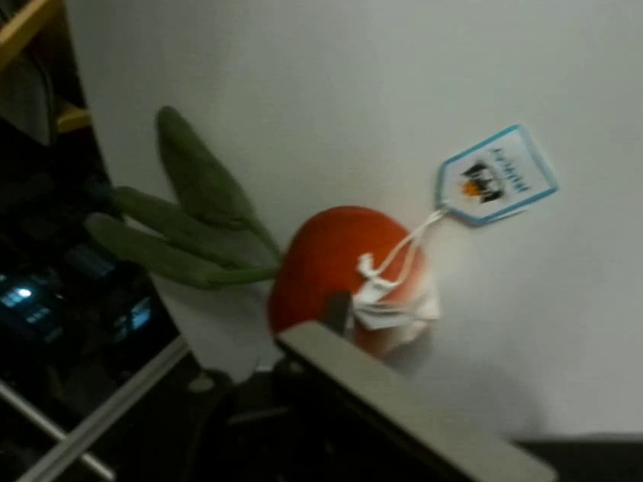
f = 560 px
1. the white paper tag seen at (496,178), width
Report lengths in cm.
3.5 cm
